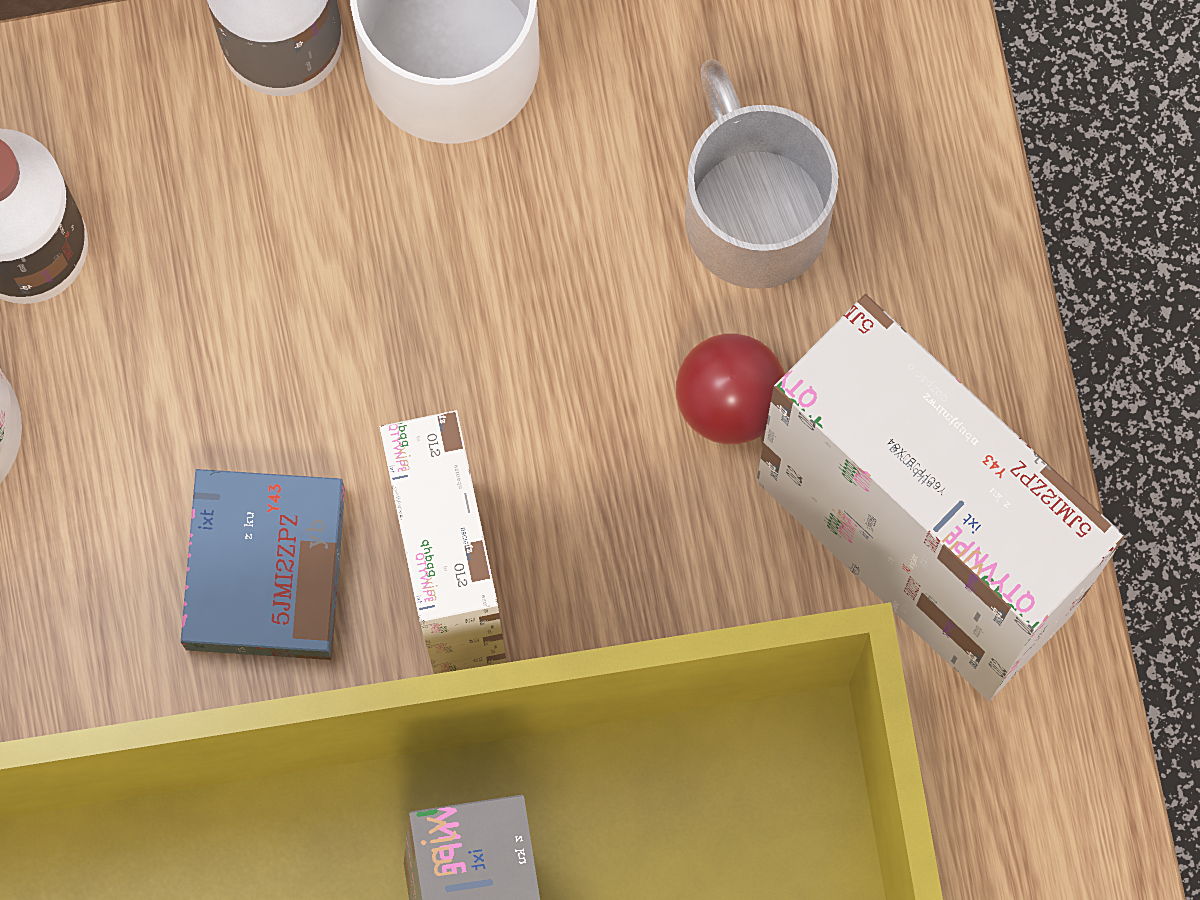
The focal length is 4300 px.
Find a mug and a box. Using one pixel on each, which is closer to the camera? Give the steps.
Mug: pixel (757, 189), depth ≈ 216.9 cm
Box: pixel (444, 542), depth ≈ 195.8 cm
Comparison: 195.8 < 216.9
Closer: box
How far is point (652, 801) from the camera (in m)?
2.110
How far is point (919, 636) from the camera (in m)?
2.128
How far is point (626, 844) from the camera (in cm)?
210.5
